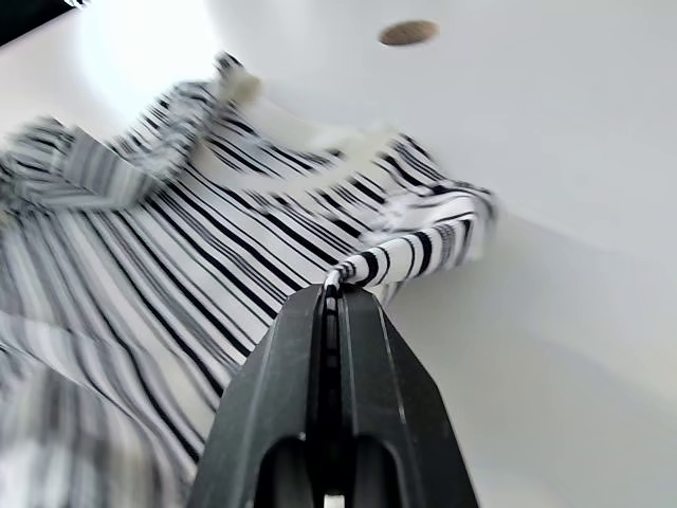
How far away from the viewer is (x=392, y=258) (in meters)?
0.101

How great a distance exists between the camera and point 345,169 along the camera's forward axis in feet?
0.613

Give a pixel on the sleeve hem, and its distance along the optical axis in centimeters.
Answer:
(365,266), 9.7 centimeters

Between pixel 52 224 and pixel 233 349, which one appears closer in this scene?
pixel 233 349

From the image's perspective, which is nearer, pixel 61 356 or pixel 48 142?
pixel 61 356

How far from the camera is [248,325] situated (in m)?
0.150

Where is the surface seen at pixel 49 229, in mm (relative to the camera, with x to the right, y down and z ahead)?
(-193, -29, 215)

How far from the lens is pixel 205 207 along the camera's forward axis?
0.199 m

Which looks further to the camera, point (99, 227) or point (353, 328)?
point (99, 227)

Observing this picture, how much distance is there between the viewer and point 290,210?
0.599ft

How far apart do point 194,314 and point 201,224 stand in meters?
0.061

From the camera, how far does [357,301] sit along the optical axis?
7.9cm

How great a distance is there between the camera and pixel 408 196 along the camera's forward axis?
6.56 inches

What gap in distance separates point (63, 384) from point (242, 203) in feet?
0.401

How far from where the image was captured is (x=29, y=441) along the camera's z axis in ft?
0.381

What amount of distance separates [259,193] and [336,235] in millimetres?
63

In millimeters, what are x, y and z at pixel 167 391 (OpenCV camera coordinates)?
(-73, 51, 139)

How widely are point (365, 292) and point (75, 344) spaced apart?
15.4cm
